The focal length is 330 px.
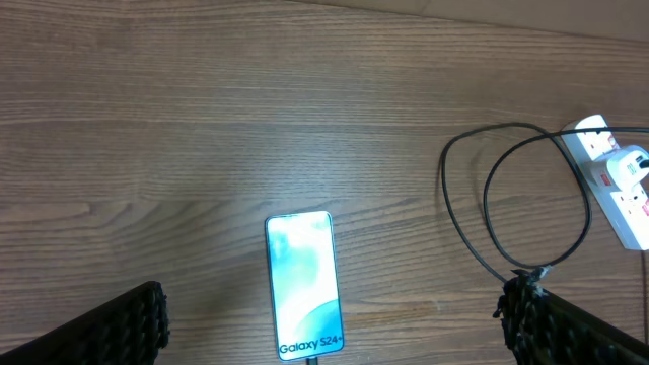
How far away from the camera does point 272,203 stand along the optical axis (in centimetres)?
38.0

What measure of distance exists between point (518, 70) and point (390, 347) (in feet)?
1.405

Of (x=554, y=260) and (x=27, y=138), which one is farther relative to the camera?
(x=554, y=260)

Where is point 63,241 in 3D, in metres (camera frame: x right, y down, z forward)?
(-0.264, 0.059, 0.329)

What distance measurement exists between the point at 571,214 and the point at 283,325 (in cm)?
43.3

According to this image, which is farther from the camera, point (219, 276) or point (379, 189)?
point (379, 189)

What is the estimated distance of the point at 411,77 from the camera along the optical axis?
0.442 meters

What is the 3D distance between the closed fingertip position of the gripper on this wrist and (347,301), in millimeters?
310

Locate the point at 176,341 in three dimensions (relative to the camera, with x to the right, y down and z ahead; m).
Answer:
(-0.155, 0.165, 0.341)

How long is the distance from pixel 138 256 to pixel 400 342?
31.2cm

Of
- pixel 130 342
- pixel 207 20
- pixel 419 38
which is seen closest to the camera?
pixel 130 342

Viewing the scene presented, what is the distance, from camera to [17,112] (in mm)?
335

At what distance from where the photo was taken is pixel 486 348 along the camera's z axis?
1.371ft

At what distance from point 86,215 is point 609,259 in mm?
683

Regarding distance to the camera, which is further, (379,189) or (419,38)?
(419,38)

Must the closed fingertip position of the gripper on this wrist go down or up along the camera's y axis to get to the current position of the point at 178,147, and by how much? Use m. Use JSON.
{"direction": "up", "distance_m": 0.073}

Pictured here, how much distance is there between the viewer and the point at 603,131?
1.545 ft

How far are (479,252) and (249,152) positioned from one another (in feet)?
1.053

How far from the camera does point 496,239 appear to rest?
1.440 feet

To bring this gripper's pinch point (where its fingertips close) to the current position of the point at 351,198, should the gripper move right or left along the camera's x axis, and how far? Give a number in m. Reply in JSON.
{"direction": "right", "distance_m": 0.033}

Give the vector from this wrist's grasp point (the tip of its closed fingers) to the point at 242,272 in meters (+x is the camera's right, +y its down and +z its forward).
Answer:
(-0.090, 0.065, 0.269)

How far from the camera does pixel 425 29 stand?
1.498ft

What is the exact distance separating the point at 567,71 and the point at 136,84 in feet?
1.986

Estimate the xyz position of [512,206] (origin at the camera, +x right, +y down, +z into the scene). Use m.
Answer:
(0.259, 0.032, 0.453)

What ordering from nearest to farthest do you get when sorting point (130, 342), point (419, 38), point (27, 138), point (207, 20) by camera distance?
1. point (130, 342)
2. point (27, 138)
3. point (207, 20)
4. point (419, 38)

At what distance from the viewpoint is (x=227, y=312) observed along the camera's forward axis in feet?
1.166

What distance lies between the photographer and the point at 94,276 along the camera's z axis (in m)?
0.332
